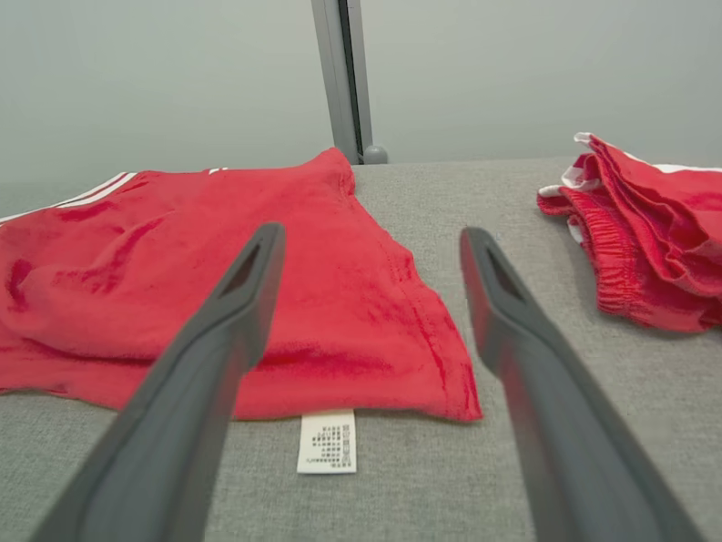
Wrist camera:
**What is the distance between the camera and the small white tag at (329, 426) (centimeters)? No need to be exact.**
Estimated at 20 centimeters.

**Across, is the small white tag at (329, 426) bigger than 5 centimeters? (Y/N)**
N.

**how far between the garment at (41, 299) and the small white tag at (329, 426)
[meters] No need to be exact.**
My estimate is 0.17 meters.

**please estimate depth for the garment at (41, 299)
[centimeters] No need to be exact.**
24 centimeters, roughly.

